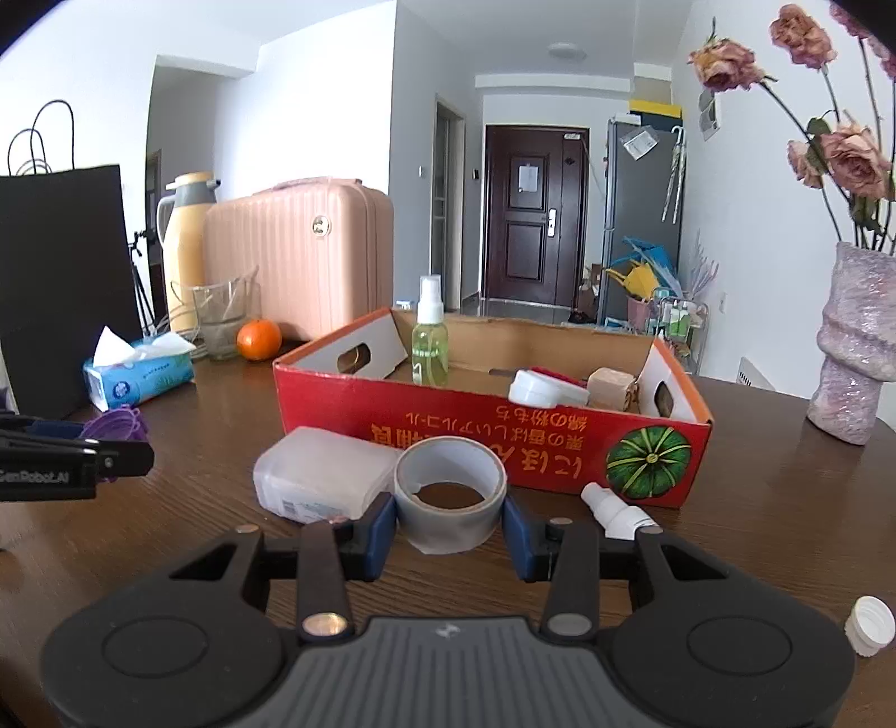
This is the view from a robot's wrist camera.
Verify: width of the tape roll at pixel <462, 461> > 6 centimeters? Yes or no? No
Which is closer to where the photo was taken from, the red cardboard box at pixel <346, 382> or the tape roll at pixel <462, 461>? It looks like the tape roll is nearer.
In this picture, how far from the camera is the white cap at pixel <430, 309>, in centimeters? Somewhere near 34.9 centimeters.
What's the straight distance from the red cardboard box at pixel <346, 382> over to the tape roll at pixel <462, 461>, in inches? About 6.4 inches, straight-line.
